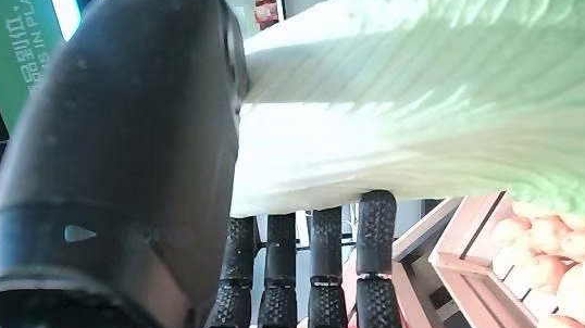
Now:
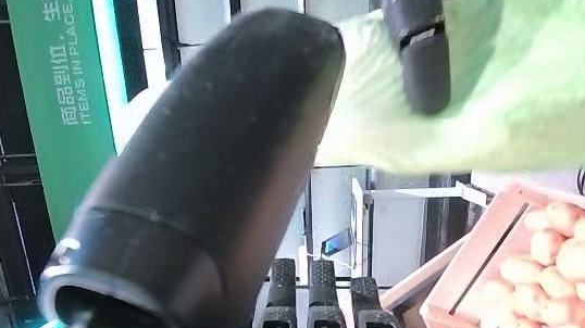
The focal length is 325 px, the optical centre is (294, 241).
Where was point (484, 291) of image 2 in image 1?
[496, 232]
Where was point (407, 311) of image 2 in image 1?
[416, 260]
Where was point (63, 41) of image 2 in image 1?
[19, 12]
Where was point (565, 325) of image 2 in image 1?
out of view
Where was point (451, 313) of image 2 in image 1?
[462, 258]
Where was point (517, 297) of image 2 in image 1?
[533, 233]
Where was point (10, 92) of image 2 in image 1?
out of view
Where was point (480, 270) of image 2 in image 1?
[489, 212]
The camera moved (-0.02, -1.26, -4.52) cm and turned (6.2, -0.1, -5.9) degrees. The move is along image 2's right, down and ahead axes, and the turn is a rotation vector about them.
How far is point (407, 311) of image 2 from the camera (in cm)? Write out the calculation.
Match in image 1: (416, 260)
Lens distortion: small
Corrected for the turn = (416, 260) rotated by (-6.2, 0.1, 5.9) degrees = (414, 308)
Shift in x = 414 − 407 = 7 px, too small to triangulate
Depth by eye ≈ 81.0 cm
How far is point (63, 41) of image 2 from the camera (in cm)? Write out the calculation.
Match in image 1: (19, 12)
Lens distortion: small
Corrected for the turn = (19, 12) rotated by (-6.2, 0.1, 5.9) degrees = (61, 37)
Shift in y = 37 − 41 = -4 px, too small to triangulate
Depth by eye ≈ 190.5 cm
